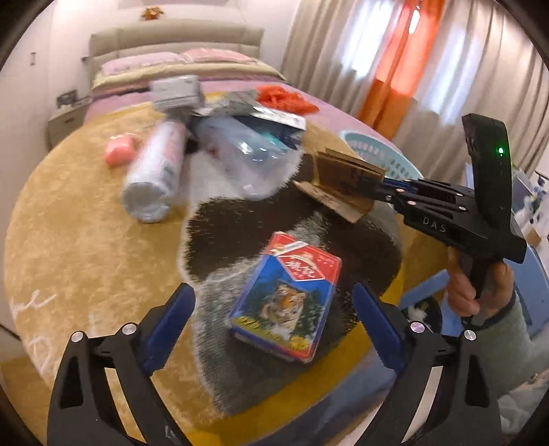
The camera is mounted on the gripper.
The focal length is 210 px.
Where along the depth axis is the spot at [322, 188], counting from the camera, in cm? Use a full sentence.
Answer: The spot at [322, 188] has a depth from the camera of 22.9 cm.
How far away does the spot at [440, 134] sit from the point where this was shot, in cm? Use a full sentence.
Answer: The spot at [440, 134] appears at a camera distance of 128.8 cm.
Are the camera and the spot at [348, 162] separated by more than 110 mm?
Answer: yes
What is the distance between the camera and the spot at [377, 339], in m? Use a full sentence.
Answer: The camera sees the spot at [377, 339] at a depth of 0.074 m.
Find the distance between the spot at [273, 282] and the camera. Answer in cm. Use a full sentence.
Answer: The estimated depth of the spot at [273, 282] from the camera is 14.0 cm.
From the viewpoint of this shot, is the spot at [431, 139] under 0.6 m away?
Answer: no
